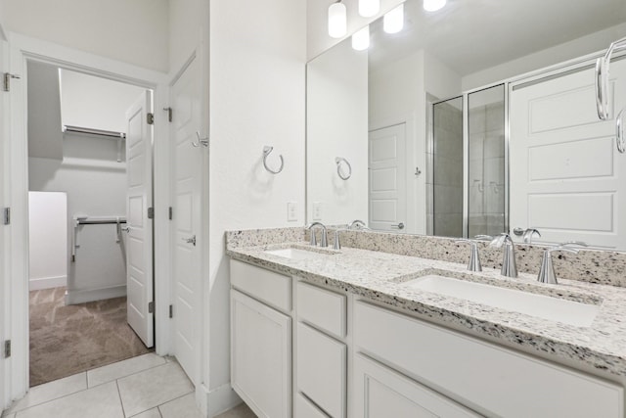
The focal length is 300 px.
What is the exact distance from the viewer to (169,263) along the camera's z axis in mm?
2137

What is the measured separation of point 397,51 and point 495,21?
48cm

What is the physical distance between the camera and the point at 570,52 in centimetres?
99

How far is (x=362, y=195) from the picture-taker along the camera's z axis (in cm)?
176

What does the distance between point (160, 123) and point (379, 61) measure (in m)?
1.53

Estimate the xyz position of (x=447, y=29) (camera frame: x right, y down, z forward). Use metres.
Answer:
(0.61, -0.81, 1.36)

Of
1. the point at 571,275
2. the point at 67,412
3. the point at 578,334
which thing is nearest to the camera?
the point at 578,334

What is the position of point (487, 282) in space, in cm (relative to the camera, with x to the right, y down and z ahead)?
(57, 24, 99)

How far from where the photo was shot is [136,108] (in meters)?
2.34

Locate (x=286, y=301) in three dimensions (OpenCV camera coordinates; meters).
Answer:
(-0.11, 0.37, 1.20)

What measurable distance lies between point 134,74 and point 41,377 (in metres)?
2.01

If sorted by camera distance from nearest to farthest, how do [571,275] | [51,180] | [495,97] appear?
[571,275] → [495,97] → [51,180]

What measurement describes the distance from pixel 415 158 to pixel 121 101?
397 centimetres

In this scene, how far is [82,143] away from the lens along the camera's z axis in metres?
3.65

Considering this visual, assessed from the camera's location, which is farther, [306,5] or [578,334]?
[306,5]

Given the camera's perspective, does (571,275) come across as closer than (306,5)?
Yes

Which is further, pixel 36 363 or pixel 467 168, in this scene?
pixel 36 363

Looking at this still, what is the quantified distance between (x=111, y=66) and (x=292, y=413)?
224cm

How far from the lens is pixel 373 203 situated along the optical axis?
167 cm

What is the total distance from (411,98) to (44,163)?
4060 mm

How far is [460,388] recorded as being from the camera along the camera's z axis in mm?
666

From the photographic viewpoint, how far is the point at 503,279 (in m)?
0.96

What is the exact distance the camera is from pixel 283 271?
1.21 metres
